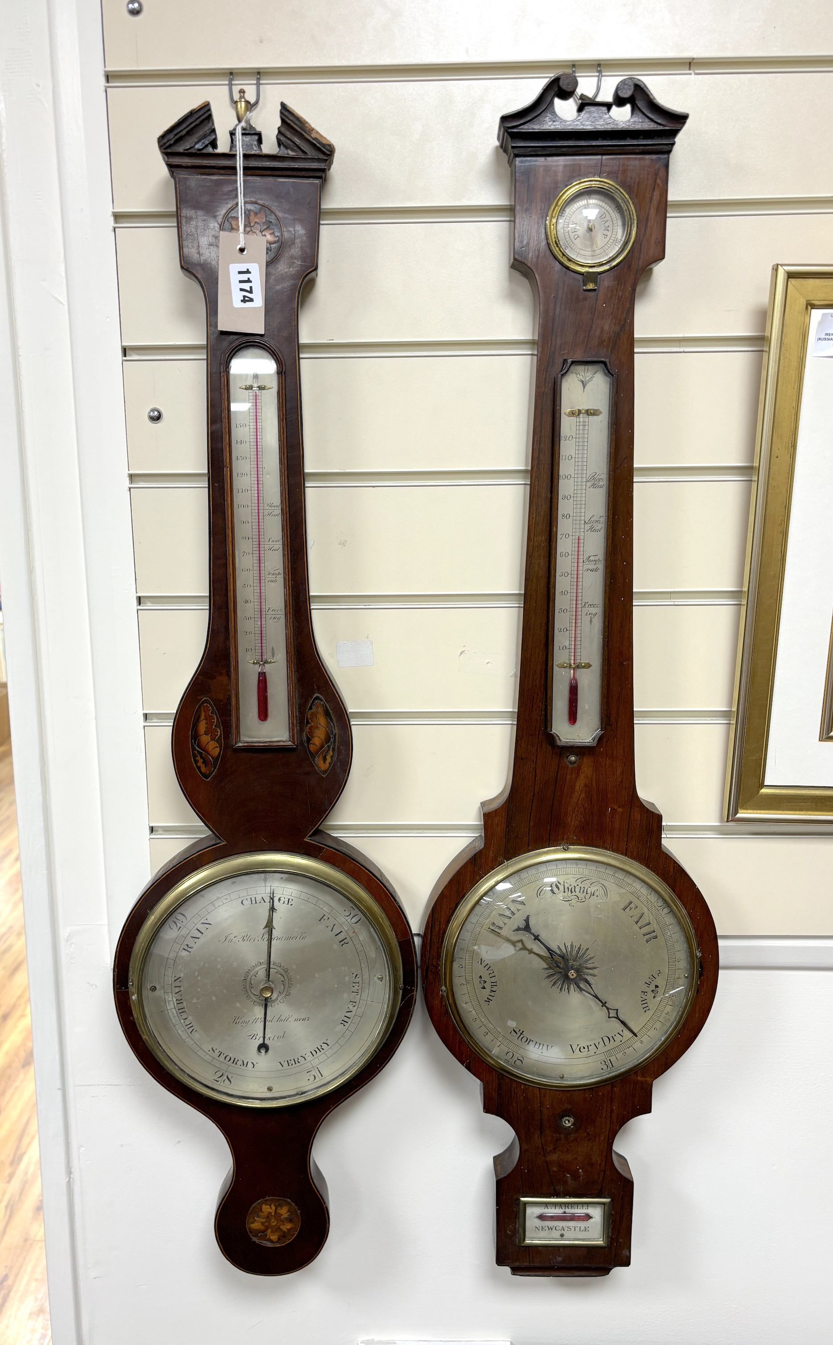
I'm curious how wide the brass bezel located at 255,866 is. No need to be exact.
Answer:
Approximately 220 mm.
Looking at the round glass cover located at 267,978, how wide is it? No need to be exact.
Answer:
Approximately 206 mm.
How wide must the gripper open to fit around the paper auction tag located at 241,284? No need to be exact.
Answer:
Approximately 37 mm.
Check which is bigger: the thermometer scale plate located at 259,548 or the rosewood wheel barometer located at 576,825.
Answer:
The rosewood wheel barometer.
